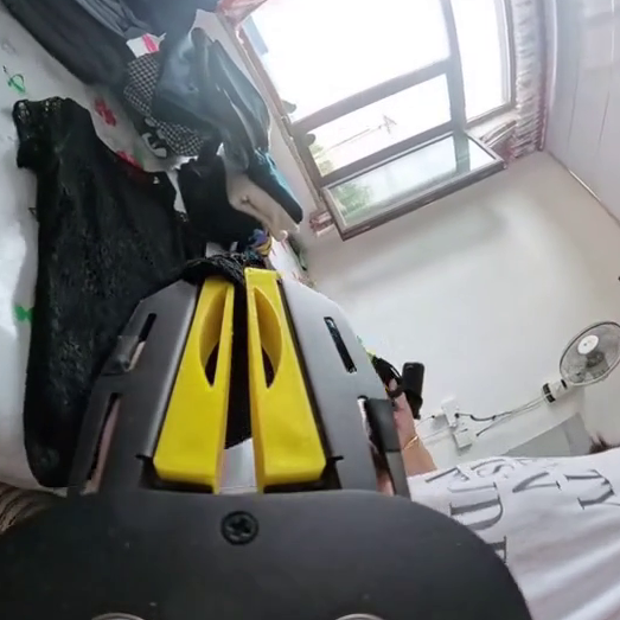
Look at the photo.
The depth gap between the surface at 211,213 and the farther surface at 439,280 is 1.74m.
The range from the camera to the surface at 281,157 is 2.32m.
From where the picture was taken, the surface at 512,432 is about 2.01m away.
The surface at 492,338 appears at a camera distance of 2.33m.
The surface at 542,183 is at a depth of 2.65m.
